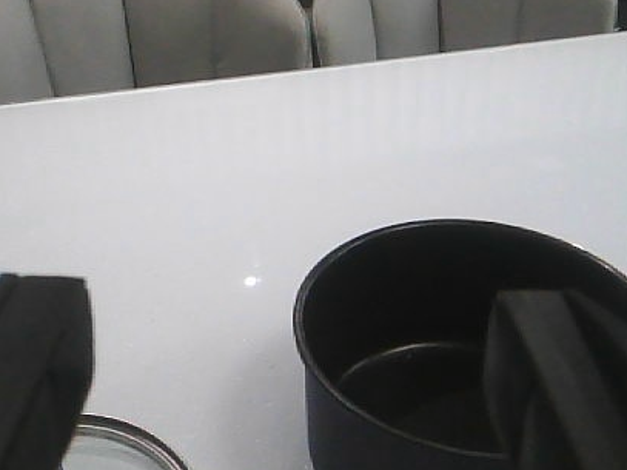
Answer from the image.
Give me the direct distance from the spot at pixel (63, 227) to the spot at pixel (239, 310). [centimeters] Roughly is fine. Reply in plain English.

The vector from the spot at pixel (63, 227) to the spot at pixel (239, 310) has a length of 19cm.

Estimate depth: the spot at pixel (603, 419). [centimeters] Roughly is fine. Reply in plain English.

Measured from the camera, the spot at pixel (603, 419) is 9cm away.

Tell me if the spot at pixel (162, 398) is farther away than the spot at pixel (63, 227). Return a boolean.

False

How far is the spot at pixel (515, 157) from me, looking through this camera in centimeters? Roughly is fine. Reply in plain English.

The spot at pixel (515, 157) sits 69cm from the camera.

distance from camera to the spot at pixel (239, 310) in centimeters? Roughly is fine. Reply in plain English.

Along the camera's viewing axis, the spot at pixel (239, 310) is 51cm out.

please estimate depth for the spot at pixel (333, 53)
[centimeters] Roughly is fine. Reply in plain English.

The distance between the lens and the spot at pixel (333, 53) is 109cm.

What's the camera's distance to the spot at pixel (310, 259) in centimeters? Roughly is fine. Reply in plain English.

The estimated depth of the spot at pixel (310, 259) from the camera is 56cm.

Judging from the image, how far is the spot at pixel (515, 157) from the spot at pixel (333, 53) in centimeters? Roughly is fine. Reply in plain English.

The vector from the spot at pixel (515, 157) to the spot at pixel (333, 53) has a length of 47cm.

